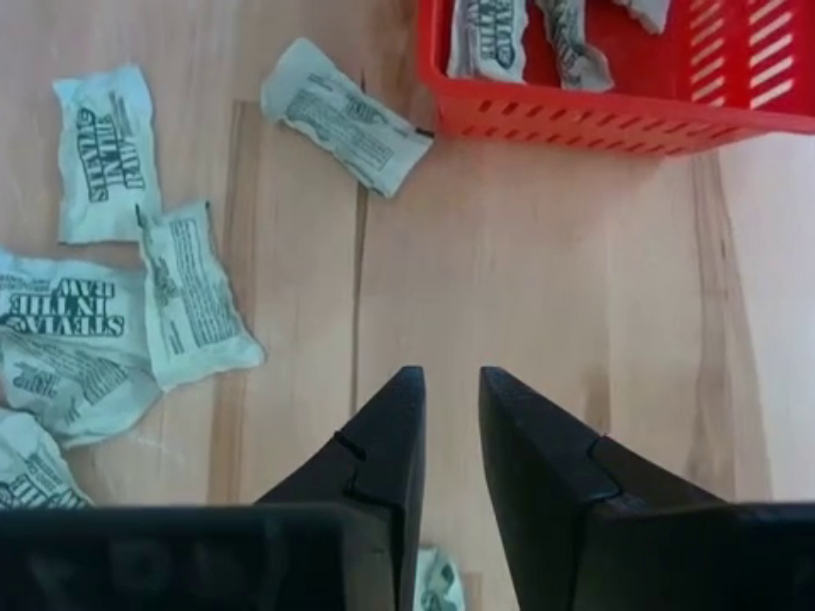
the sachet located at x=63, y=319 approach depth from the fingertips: 55 mm
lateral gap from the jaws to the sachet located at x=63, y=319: Left: 114 mm
